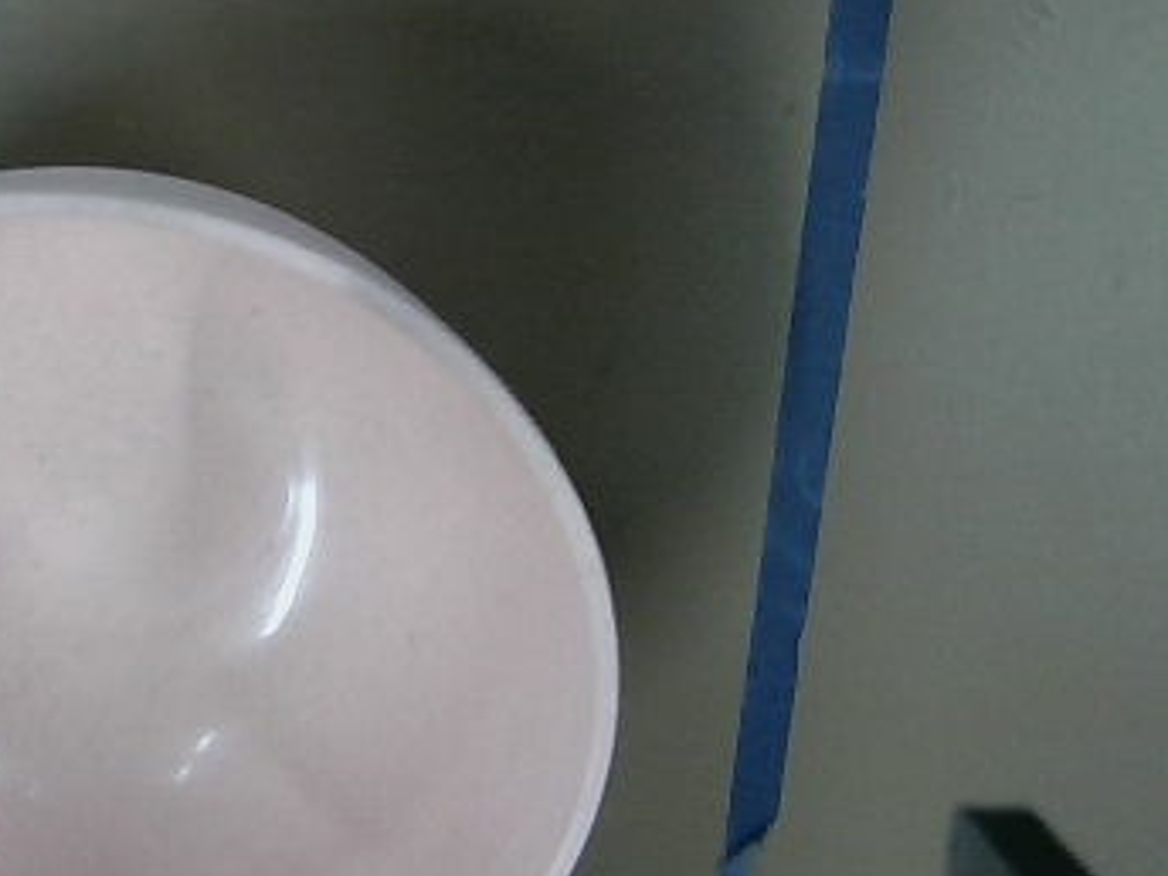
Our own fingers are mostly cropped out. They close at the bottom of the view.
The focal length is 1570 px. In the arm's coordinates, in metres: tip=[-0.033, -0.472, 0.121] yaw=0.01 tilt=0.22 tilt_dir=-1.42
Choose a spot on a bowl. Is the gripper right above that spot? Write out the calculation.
Bowl: at (66, 507)
Where the gripper would land: (396, 467)
Offset right in the image ≈ -0.056 m
Offset up in the image ≈ -0.014 m
Image right, in the arm's axes = (cos(yaw), sin(yaw)) = (cos(0.01), sin(0.01)) = (1.000, 0.010)
Image up, in the arm's axes = (-sin(yaw), cos(yaw)) = (-0.010, 1.000)
Move = offset right × image right + offset up × image up = -0.056 × (1.000, 0.010) + (-0.014) × (-0.010, 1.000) = (-0.056, -0.015) m
New position = tip + move = (-0.033, -0.472) + (-0.056, -0.015) = (-0.089, -0.487) m
Length of the move = √((-0.056)² + (-0.015)²) = 0.058 m
Lined up (within 0.02 m)? 0.058 ≥ 0.02, so no
